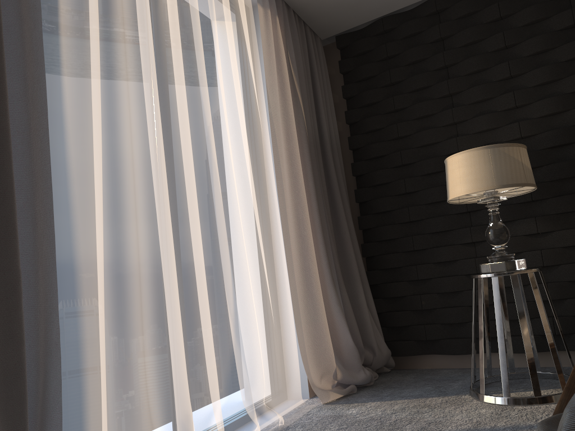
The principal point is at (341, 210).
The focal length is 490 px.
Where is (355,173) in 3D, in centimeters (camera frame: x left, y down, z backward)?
(-10, -27, -361)

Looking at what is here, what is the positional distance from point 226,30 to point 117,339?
64.0 inches

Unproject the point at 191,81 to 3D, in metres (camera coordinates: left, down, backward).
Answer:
(0.67, -0.57, -2.19)

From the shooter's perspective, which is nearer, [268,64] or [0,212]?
[0,212]

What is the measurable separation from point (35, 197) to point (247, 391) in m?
1.24

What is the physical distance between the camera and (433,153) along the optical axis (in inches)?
132

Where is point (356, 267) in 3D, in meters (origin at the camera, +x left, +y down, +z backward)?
(-0.10, 0.37, -3.26)

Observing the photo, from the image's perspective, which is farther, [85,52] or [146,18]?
[146,18]

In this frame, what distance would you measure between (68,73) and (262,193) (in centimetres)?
121

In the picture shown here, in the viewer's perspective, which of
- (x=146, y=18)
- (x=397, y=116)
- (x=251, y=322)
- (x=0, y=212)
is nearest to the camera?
(x=0, y=212)

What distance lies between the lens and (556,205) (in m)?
2.93

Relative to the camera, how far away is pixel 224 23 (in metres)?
2.52

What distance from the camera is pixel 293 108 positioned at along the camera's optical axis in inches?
120

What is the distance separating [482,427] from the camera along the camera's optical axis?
6.64ft

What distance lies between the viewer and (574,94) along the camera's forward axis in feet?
9.61

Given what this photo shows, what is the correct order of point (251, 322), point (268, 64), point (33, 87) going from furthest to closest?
point (268, 64), point (251, 322), point (33, 87)

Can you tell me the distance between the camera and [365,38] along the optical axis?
3.64m

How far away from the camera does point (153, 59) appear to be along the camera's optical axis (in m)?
1.89

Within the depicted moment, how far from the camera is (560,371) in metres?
2.30

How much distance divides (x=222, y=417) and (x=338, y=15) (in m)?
2.72

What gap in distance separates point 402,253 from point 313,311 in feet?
2.88

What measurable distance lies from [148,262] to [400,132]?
2138mm
